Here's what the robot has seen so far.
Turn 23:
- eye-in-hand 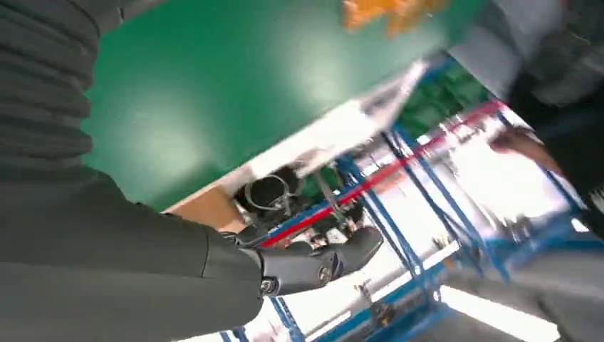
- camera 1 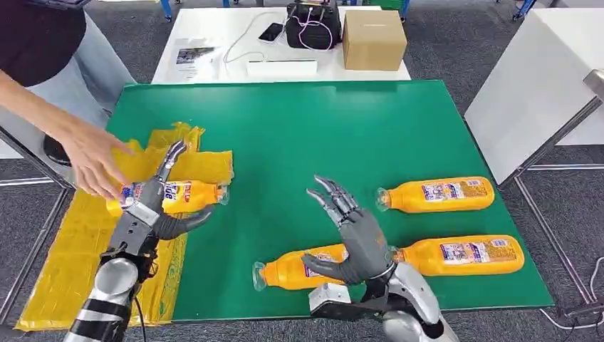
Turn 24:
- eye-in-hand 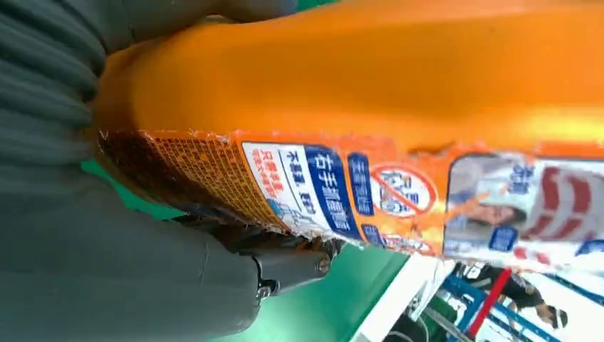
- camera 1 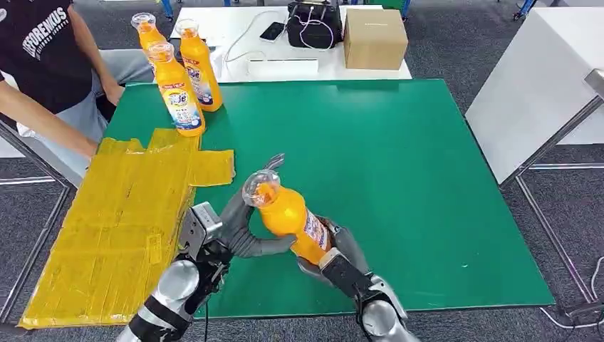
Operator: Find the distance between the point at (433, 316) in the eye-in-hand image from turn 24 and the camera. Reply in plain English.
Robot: The camera depth at the point at (433, 316) in the eye-in-hand image from turn 24 is 84.1 inches.
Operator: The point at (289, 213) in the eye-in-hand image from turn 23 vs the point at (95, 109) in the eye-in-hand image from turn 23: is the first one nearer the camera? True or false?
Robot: False.
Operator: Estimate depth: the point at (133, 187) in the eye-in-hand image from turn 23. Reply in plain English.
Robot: Relative to the camera, the point at (133, 187) in the eye-in-hand image from turn 23 sits at a depth of 24.6 inches.
